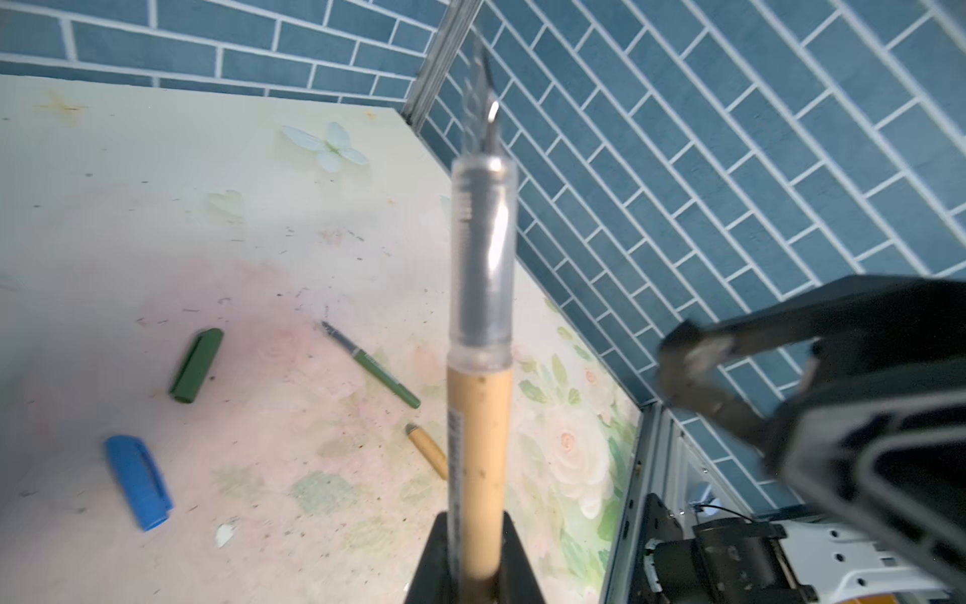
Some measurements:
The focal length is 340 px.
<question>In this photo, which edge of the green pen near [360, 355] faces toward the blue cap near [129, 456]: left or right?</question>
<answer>left</answer>
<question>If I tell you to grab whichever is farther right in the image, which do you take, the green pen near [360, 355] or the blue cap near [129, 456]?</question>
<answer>the green pen</answer>
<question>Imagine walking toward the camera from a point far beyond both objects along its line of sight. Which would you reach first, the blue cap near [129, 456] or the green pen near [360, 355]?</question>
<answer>the green pen</answer>
